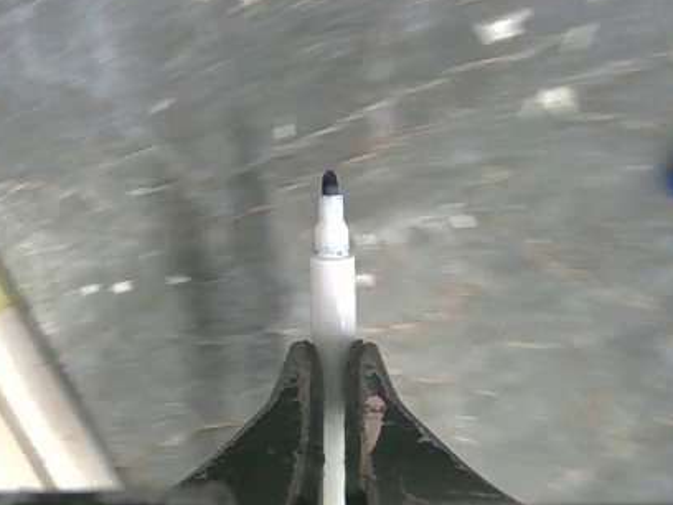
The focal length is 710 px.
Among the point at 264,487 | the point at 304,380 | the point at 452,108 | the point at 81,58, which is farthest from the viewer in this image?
the point at 452,108

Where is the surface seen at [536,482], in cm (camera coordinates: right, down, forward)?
(5.9, 6.8, 20.7)

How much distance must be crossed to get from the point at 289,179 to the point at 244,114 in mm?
19

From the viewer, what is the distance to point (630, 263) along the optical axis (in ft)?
0.67

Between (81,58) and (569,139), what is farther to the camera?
(569,139)

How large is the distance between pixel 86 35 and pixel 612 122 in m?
0.14

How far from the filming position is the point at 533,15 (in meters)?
0.19

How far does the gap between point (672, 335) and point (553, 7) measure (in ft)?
0.34

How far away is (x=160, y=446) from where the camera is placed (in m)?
0.18

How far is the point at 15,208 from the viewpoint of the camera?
0.551 ft

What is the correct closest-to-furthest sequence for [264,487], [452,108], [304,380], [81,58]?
[264,487]
[304,380]
[81,58]
[452,108]

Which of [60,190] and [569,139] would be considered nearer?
[60,190]

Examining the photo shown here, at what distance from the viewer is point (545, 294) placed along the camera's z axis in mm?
200

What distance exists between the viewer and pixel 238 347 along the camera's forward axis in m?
0.18

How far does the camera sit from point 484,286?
0.20 m

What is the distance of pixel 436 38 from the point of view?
0.608ft

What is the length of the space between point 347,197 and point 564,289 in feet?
0.23

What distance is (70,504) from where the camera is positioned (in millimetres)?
34

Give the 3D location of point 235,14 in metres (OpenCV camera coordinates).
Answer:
(-0.024, -0.057, 0.174)

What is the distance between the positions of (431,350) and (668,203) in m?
0.08

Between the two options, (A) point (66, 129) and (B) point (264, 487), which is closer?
(B) point (264, 487)

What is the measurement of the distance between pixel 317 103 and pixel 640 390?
0.13 meters

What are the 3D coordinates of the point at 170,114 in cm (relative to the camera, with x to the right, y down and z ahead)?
(-4.0, -3.3, 17.3)
